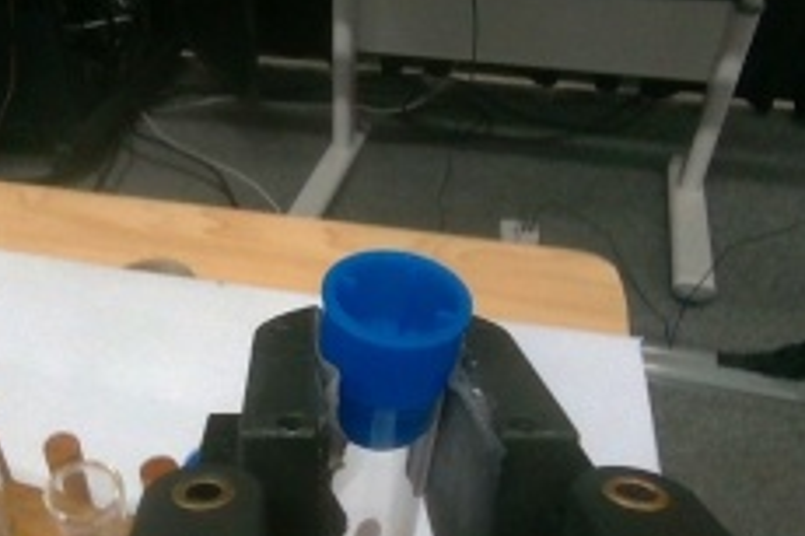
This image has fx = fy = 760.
Operator: Find the true width of the end blue-capped tube. I need it in millimetres. A rough figure will do.
Robot: Probably around 15 millimeters.
Operator: How far back from the lens is the end blue-capped tube, in millimetres? A rough figure will do.
Robot: The depth is 89 millimeters.
Operator: Let me know the length of the end blue-capped tube. I need it in millimetres. A rough figure will do.
Robot: 22 millimeters or so.
